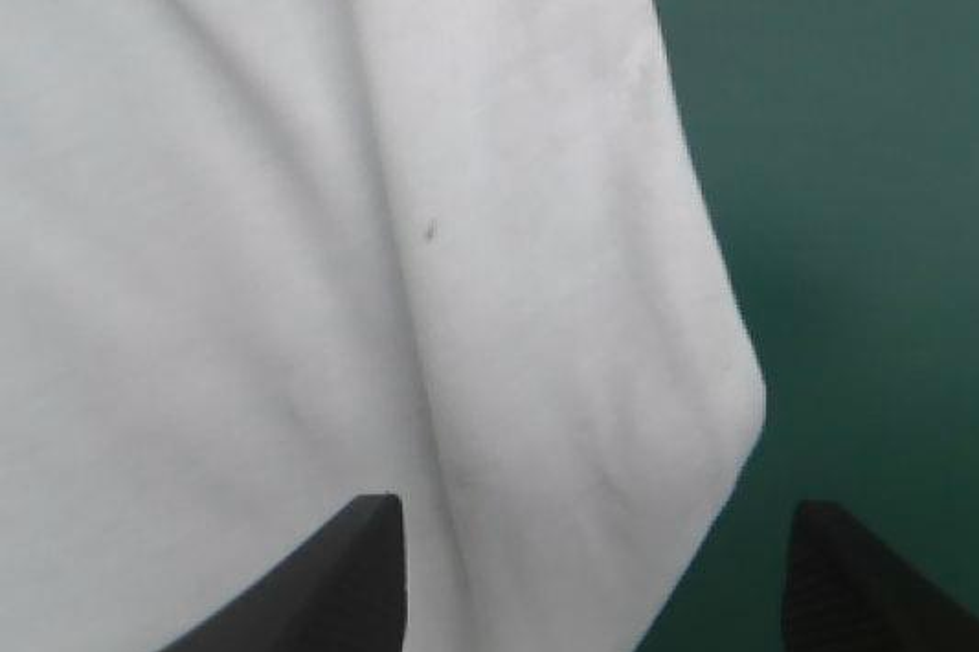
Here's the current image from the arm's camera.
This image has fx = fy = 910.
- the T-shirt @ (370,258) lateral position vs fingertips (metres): 0.04 left
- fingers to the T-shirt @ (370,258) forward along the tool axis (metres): 0.05
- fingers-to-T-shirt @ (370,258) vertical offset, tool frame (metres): 0.03 up
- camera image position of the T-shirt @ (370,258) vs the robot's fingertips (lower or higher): higher
